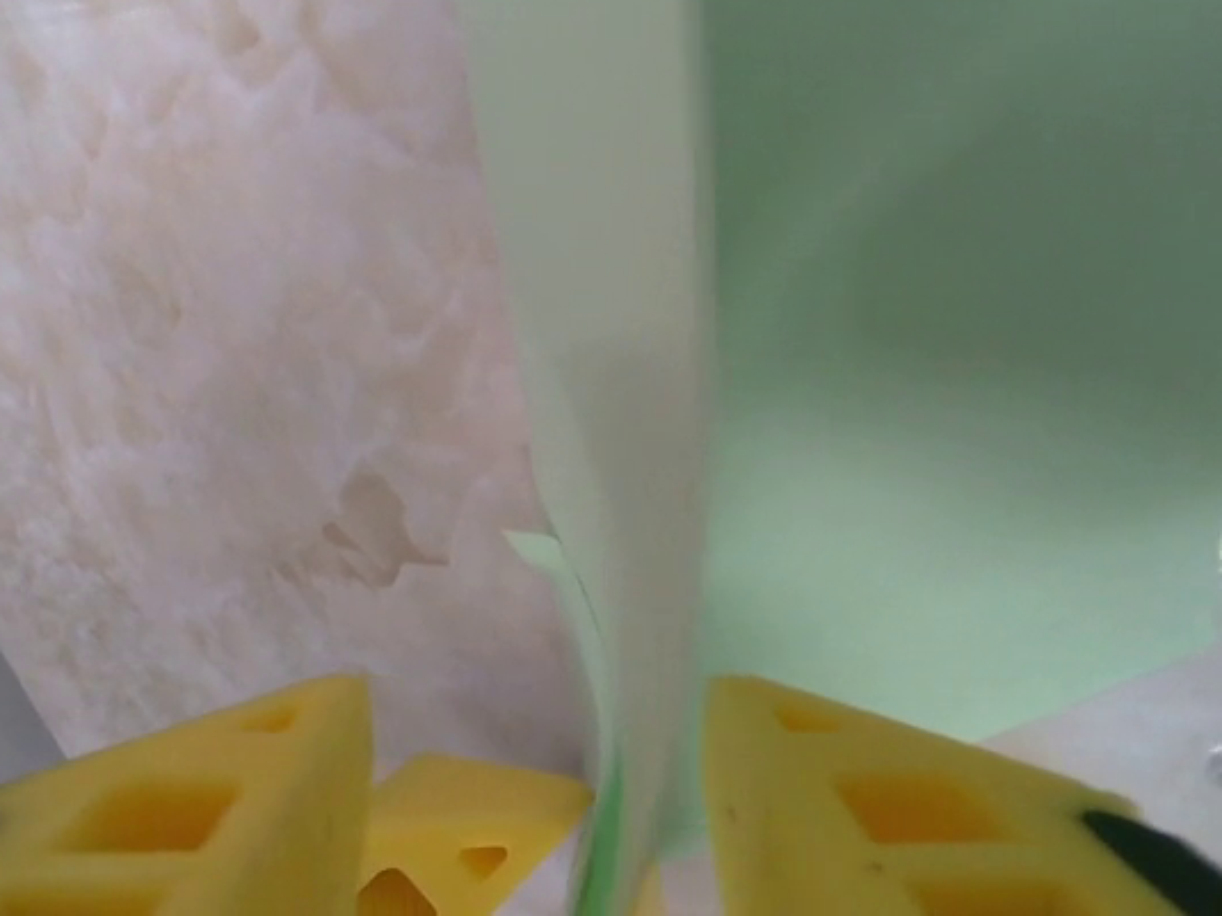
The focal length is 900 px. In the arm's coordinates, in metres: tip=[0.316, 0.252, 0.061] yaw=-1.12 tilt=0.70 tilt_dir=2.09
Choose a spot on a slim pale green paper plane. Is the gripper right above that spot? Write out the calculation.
Slim pale green paper plane: pixel (981, 35)
Where the gripper would land: (765, 495)
Error right in the image ≈ 0.015 m
Error up in the image ≈ 0.064 m
Image right, in the arm's axes = (cos(yaw), sin(yaw)) = (cos(-1.12), sin(-1.12)) = (0.436, -0.900)
Image up, in the arm's axes = (-sin(yaw), cos(yaw)) = (0.900, 0.436)
Move = error right × image right + error up × image up = 0.015 × (0.436, -0.900) + 0.064 × (0.900, 0.436) = (0.064, 0.014) m
New position = tip + move = (0.316, 0.252) + (0.064, 0.014) = (0.380, 0.266) m
Distance to move = √(0.064² + 0.014²) = 0.066 m
Lined up (within 0.02 m)? 0.066 ≥ 0.02, so no
